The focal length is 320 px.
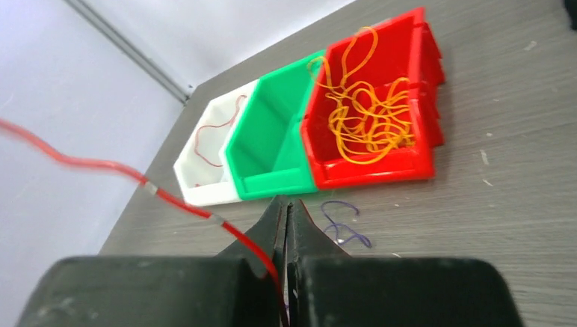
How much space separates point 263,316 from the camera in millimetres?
53

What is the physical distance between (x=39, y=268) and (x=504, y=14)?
2.937 feet

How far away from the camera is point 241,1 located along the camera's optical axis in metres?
0.728

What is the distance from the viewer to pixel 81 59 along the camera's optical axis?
2.645ft

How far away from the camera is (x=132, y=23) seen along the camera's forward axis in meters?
0.863

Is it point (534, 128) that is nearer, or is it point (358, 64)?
point (534, 128)

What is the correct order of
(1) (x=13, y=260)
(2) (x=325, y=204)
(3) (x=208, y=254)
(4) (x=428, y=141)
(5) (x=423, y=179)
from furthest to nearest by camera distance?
1. (1) (x=13, y=260)
2. (3) (x=208, y=254)
3. (2) (x=325, y=204)
4. (5) (x=423, y=179)
5. (4) (x=428, y=141)

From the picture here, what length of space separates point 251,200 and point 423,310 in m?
0.411

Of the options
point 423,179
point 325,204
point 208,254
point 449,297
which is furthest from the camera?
point 208,254

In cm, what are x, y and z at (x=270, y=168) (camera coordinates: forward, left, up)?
(45.0, 2.4, -0.7)

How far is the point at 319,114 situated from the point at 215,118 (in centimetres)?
25.1

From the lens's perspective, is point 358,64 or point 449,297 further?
point 358,64

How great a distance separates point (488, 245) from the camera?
23.4cm

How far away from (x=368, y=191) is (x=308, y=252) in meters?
0.258

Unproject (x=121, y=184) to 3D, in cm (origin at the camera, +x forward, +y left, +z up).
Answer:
(82.1, 42.4, -5.3)

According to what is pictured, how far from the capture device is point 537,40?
0.314 meters

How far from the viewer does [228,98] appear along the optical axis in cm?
52.7

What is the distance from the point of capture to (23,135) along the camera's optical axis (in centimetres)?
68.9

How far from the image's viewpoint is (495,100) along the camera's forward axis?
30.3cm

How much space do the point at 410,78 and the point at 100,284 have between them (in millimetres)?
280

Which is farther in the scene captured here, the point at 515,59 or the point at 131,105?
the point at 131,105

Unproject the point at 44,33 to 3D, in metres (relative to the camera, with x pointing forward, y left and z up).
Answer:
(0.749, 0.564, 0.301)
